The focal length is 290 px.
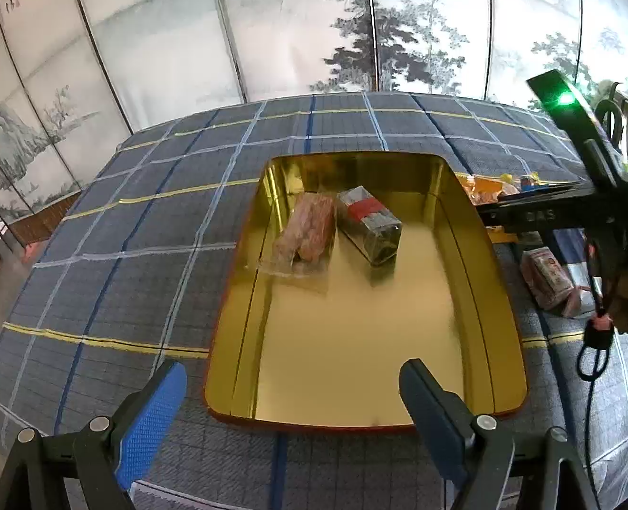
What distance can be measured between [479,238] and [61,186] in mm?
1772

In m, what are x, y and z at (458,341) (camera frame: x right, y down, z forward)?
(0.104, 0.059, 0.185)

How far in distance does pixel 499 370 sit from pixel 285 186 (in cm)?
25.1

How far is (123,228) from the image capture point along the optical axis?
1.040ft

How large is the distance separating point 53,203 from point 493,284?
1918 millimetres

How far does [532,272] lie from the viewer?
0.200 meters

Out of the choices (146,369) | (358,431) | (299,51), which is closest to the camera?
(358,431)

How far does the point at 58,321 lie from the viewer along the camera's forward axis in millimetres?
227

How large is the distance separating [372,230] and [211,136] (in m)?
0.384

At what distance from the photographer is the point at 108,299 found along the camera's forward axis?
240 millimetres

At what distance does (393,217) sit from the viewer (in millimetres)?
221

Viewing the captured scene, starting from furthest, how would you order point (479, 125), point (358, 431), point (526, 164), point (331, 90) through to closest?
point (331, 90) > point (479, 125) > point (526, 164) > point (358, 431)

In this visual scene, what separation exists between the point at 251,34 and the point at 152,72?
0.390 metres

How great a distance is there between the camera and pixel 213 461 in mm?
142

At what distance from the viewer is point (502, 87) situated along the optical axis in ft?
2.930

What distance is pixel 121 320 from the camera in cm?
22.3

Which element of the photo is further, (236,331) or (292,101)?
(292,101)

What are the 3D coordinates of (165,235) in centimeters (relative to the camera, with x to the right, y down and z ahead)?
(-16.3, -2.4, 29.4)

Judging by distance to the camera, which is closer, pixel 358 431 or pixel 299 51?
pixel 358 431

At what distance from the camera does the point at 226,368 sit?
0.158 meters

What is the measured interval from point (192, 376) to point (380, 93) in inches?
23.98

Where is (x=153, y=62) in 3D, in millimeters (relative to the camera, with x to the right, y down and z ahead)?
(-567, -733, 792)

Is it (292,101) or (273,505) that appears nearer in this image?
(273,505)
